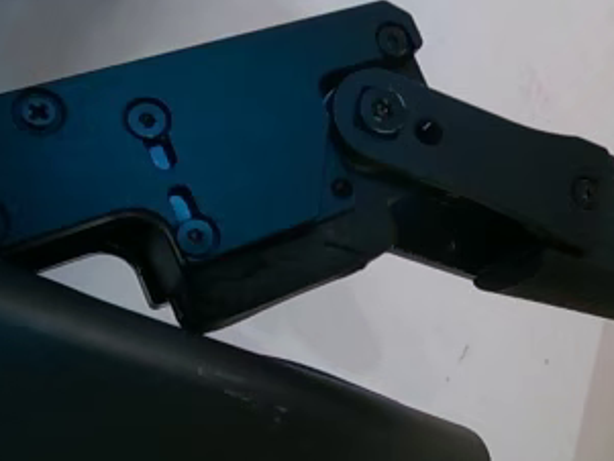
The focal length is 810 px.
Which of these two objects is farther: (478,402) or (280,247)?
(478,402)

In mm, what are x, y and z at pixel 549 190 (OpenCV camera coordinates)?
(27, -4, 86)

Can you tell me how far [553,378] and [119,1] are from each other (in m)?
0.399

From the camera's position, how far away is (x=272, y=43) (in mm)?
85

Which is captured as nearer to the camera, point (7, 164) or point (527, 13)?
point (7, 164)

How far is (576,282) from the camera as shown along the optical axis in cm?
9.0

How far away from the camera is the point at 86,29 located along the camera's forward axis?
0.212 metres

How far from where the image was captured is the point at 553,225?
0.085 metres

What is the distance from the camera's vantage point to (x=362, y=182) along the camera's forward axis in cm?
8.4

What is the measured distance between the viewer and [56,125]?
0.257 feet

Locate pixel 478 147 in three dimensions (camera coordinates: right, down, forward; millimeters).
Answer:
(19, -9, 85)

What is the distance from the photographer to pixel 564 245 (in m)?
0.087

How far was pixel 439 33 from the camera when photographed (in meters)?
0.343

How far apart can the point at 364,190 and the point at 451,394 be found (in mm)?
331

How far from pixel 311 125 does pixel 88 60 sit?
145 millimetres

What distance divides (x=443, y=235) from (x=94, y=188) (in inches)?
1.49

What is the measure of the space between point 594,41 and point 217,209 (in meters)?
0.476

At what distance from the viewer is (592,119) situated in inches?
19.87

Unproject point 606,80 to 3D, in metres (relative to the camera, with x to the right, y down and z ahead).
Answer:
(0.203, -0.102, 0.521)
